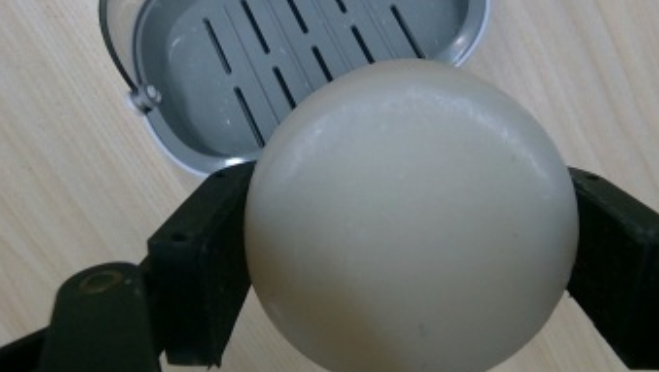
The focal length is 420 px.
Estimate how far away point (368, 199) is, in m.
0.074
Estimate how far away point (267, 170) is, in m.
0.077
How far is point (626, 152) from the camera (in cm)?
21.0
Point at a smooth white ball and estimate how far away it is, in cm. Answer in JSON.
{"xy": [413, 215], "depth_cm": 7.5}
